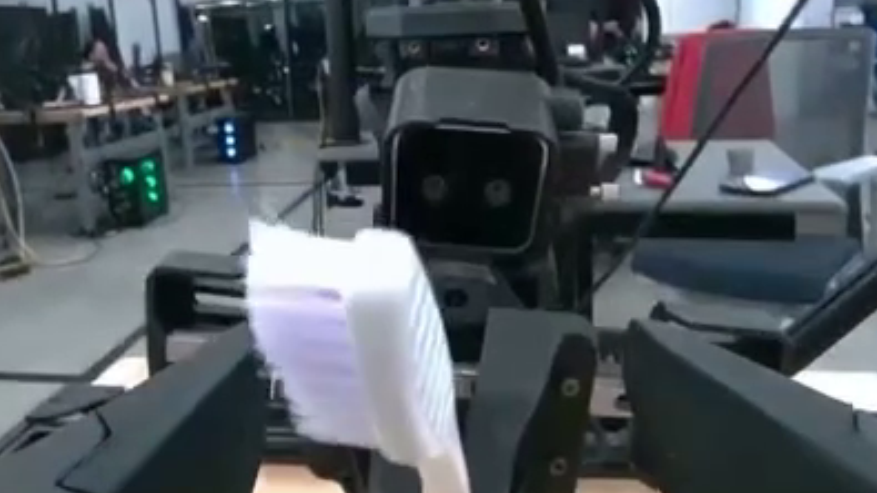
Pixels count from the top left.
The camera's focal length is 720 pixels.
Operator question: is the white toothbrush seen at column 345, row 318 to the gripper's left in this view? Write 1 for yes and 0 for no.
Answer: 1
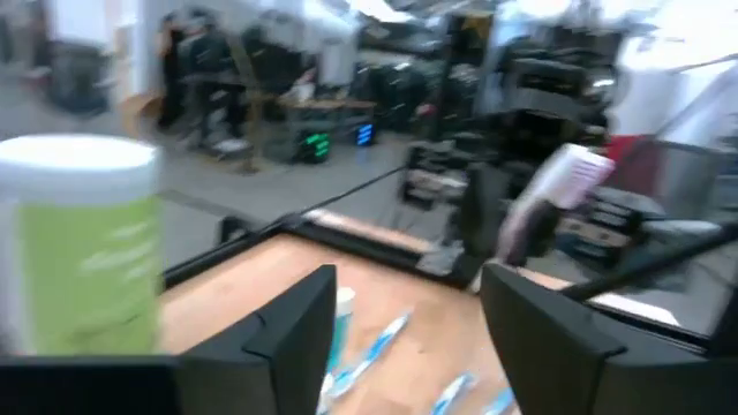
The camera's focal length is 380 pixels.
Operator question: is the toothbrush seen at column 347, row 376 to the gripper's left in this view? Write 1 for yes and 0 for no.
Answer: 1
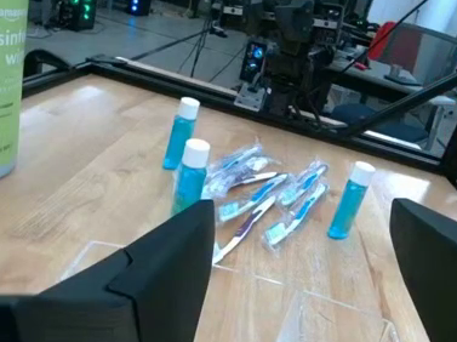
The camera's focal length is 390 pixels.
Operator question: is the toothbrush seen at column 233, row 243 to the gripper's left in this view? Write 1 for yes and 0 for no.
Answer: 1
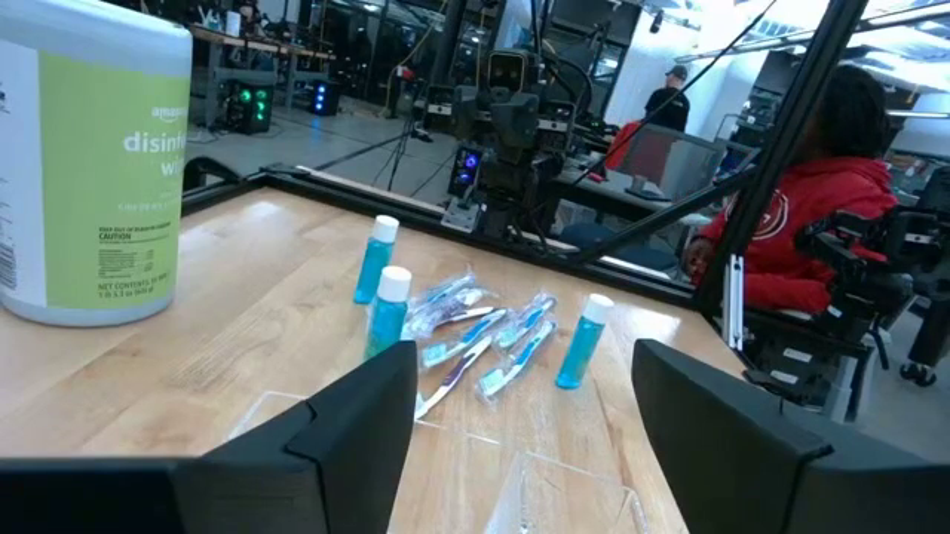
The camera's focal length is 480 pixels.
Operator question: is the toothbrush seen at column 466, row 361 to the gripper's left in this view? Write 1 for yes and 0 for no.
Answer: 1
